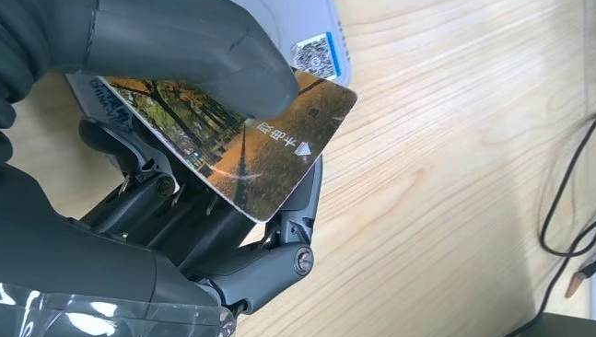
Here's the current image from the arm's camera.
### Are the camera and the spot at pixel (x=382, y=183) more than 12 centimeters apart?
Yes.

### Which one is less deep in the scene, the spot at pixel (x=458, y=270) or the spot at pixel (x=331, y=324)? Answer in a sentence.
It looks like the spot at pixel (x=331, y=324) is nearer.

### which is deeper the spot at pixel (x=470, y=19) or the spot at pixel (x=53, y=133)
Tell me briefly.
The spot at pixel (x=470, y=19), I'd say.

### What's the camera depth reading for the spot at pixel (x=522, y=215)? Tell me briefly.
Depth: 37.6 centimeters.

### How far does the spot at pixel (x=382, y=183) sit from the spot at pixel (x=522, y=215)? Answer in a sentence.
It's about 18.9 centimeters.

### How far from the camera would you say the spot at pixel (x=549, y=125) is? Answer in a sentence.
It's roughly 37.8 centimeters from the lens.

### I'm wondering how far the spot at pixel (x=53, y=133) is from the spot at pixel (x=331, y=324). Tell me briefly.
Close to 20.0 centimeters.

